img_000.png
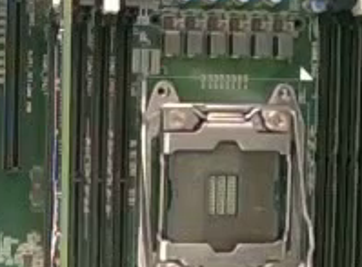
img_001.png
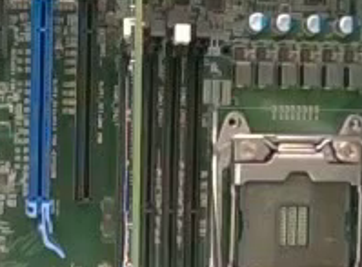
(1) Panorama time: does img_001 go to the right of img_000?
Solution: no
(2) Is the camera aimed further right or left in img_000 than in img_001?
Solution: right
